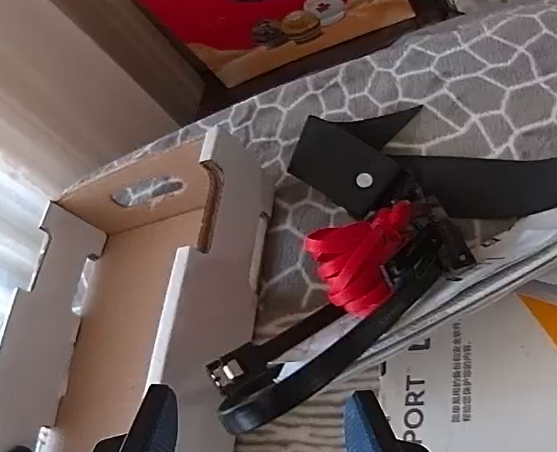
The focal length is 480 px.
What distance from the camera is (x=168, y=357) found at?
0.650ft

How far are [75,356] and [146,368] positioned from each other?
84 mm

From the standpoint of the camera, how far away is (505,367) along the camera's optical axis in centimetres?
14.8

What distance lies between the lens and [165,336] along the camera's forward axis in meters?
0.203

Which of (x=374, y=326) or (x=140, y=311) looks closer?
(x=374, y=326)

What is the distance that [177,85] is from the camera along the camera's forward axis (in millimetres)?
794

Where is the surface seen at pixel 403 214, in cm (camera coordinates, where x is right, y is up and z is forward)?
(5.1, 0.5, 19.4)

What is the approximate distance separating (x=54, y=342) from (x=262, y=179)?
0.199 m

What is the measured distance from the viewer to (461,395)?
151 millimetres

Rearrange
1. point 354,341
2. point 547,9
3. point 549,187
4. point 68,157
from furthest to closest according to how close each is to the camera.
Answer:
point 68,157 > point 547,9 > point 549,187 > point 354,341

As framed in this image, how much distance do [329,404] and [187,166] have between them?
169mm

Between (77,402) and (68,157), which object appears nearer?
(77,402)

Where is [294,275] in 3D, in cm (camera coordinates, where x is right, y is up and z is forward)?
(0.9, -2.8, 27.1)

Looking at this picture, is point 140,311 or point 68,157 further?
point 68,157

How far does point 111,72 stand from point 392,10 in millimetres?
399

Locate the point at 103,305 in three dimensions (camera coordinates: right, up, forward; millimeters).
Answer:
(-133, -59, 347)

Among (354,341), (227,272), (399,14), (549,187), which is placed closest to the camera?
(354,341)

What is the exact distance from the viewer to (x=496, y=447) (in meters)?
0.134

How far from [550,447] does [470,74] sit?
22.9cm

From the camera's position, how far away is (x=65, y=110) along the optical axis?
542mm

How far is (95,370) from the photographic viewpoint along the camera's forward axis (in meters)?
0.313

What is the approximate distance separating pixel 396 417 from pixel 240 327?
110 mm

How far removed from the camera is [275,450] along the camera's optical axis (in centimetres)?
21.8
